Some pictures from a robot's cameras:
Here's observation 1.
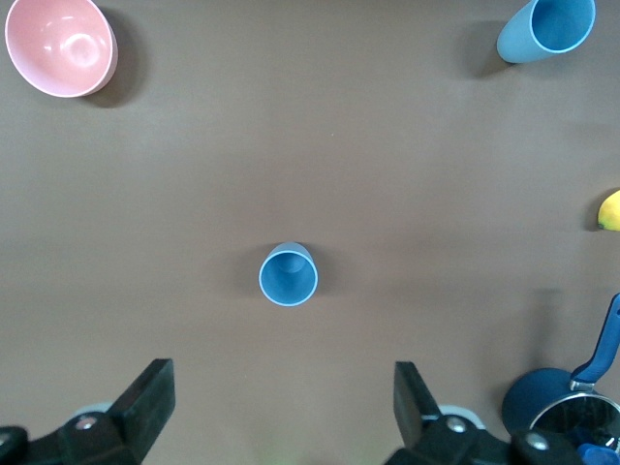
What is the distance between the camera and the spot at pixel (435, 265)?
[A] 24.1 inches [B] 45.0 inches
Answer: A
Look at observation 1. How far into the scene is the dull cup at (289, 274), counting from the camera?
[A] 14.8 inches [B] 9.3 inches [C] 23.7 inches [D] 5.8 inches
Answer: C
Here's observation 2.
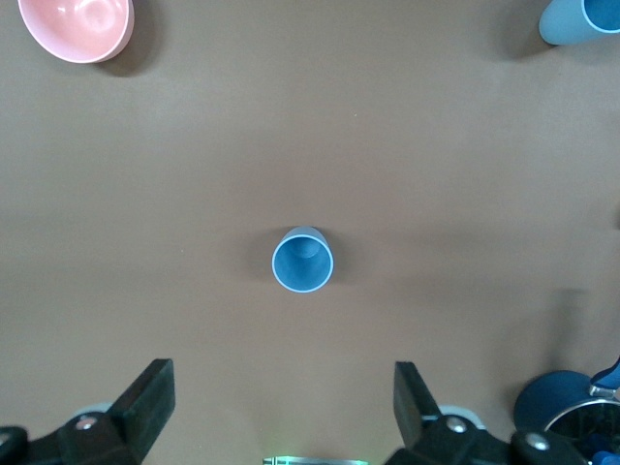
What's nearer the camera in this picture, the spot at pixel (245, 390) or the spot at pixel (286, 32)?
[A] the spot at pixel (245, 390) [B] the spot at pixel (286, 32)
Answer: B
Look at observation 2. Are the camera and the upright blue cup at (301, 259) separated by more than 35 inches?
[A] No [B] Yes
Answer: A
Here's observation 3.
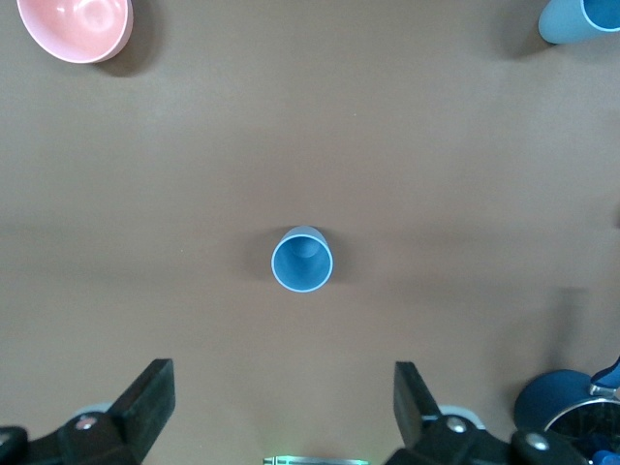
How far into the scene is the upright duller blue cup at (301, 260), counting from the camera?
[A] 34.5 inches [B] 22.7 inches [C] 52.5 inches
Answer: B
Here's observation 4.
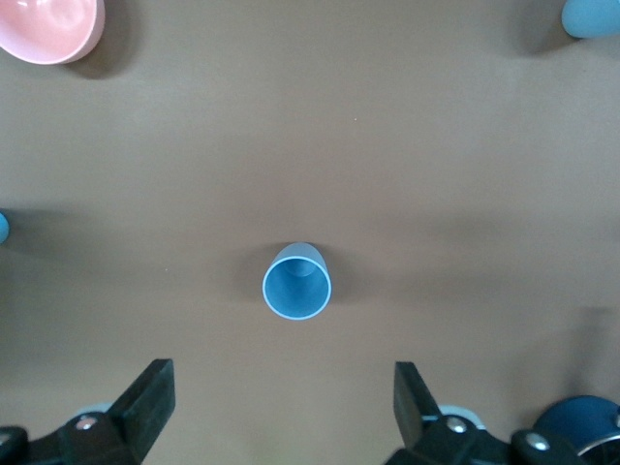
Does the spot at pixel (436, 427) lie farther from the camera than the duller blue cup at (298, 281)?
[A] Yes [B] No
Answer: B
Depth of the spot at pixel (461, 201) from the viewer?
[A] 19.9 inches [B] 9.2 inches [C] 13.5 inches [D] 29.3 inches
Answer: A
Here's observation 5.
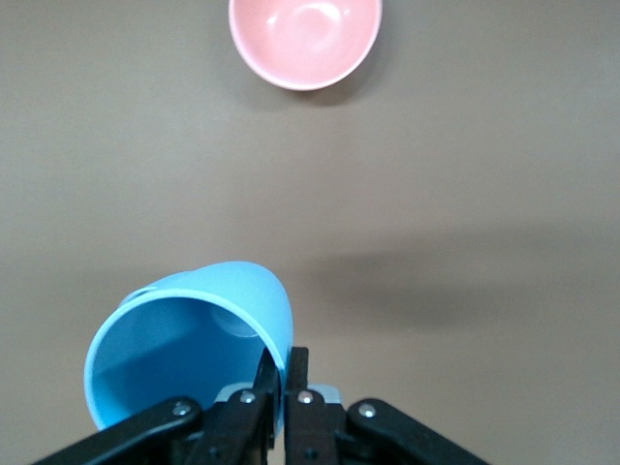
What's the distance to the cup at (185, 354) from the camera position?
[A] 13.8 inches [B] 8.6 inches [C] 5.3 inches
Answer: B
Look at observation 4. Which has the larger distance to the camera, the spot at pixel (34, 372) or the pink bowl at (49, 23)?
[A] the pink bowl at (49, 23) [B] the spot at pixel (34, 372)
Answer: B
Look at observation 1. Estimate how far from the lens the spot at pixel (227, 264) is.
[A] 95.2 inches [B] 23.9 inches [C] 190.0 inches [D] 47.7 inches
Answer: B
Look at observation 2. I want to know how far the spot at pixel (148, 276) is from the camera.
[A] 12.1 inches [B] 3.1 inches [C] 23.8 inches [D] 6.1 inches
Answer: C
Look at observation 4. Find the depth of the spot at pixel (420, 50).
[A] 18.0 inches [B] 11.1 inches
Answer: A
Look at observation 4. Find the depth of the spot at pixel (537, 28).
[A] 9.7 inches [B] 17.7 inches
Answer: B
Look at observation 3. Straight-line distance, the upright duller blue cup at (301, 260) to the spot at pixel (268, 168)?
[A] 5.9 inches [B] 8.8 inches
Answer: A
